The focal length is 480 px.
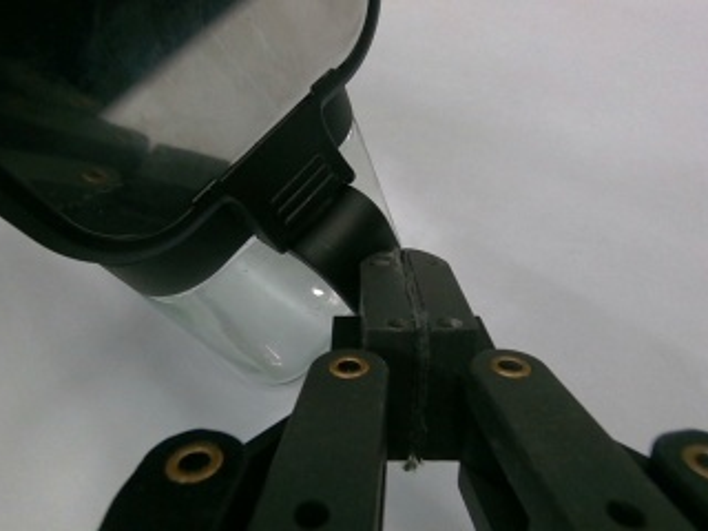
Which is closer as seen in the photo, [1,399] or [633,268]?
[633,268]

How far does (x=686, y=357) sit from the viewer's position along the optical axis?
0.438 feet

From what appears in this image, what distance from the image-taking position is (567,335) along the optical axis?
0.15m

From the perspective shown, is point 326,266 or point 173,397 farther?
point 173,397

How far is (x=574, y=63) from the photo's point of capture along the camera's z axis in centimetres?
21.0

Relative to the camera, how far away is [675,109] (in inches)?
7.13

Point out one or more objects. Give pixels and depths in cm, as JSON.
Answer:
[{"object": "lid latch", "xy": [297, 184], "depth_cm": 10.0}]

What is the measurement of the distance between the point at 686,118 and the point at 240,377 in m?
0.19

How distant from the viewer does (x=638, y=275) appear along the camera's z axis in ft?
0.49

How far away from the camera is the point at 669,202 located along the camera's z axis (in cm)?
16.1

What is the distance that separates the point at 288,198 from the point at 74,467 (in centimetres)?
14.1

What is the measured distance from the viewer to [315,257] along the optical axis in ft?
0.28

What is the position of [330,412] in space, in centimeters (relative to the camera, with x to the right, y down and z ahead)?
(-0.3, 1.9, 6.1)

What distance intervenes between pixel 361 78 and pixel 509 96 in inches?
3.07

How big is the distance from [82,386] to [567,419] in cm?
18.8

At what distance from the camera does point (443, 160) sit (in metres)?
0.20

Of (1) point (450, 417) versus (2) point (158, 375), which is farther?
(2) point (158, 375)

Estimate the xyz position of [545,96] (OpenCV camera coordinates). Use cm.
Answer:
(8.2, -7.3, 20.4)
